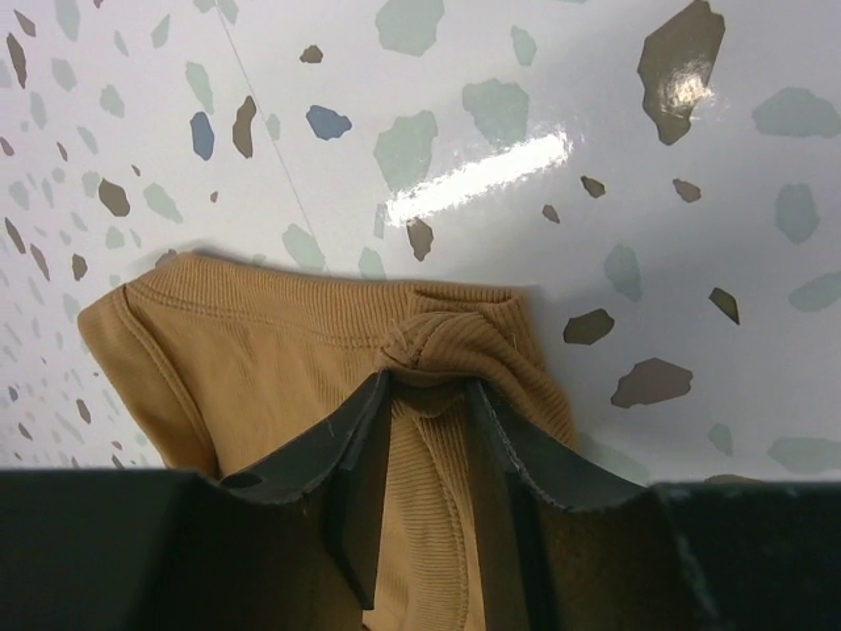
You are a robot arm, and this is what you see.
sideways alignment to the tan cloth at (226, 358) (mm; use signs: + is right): -80
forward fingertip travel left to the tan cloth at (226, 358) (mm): 38
